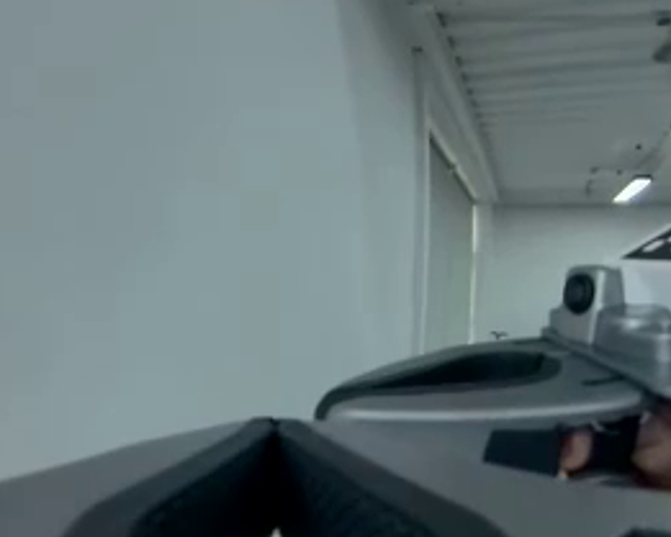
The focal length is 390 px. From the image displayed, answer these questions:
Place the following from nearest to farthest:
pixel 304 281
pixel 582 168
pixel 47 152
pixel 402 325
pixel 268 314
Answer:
pixel 47 152 < pixel 268 314 < pixel 304 281 < pixel 402 325 < pixel 582 168

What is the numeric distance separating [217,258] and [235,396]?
293 mm

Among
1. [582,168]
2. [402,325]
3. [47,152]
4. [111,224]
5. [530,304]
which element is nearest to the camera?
[47,152]

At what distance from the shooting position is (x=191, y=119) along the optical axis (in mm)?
620

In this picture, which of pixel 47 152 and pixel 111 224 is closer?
pixel 47 152

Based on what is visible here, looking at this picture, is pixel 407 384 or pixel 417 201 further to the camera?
pixel 417 201

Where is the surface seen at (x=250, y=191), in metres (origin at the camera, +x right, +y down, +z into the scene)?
(-0.176, -0.162, 0.784)

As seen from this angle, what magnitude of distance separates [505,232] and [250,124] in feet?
17.60

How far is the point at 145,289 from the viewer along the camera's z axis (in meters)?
0.56

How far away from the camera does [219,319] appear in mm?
716

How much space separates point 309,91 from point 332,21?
345 mm

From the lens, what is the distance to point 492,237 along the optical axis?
18.004 feet

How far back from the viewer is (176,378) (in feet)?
2.02

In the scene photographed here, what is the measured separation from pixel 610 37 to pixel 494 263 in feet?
12.22

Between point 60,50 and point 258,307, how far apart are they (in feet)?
2.00

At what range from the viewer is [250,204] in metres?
0.79

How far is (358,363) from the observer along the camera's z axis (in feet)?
4.49

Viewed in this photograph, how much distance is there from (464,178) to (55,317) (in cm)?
452.1

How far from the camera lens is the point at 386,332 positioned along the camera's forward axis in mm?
1648

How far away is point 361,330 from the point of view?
54.33 inches

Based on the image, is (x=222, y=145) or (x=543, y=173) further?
(x=543, y=173)

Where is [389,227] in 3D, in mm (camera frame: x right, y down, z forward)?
(229, -172, 1633)

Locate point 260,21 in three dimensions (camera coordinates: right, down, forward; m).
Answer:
(-0.161, -0.575, 0.781)
